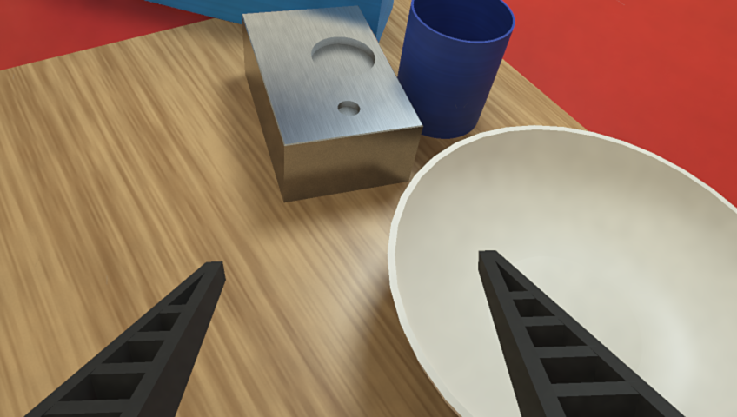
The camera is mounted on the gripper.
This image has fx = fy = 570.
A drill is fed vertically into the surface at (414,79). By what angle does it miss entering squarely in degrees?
about 89 degrees

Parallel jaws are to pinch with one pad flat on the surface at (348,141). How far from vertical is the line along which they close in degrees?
about 89 degrees

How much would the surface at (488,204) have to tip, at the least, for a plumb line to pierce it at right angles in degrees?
about 37 degrees

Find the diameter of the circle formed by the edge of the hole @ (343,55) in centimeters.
about 3.6 cm

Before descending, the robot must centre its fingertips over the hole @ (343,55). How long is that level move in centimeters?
about 17.0 cm

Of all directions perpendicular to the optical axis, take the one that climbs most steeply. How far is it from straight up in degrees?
about 51 degrees

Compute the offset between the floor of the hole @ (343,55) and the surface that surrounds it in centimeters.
about 0.5 cm

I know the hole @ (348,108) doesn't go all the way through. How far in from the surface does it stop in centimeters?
about 0.4 cm

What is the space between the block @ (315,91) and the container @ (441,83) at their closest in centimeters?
about 1.1 cm

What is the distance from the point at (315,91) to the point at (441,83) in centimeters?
about 7.1 cm

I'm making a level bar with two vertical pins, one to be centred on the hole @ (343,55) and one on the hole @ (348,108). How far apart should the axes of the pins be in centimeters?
about 4.3 cm

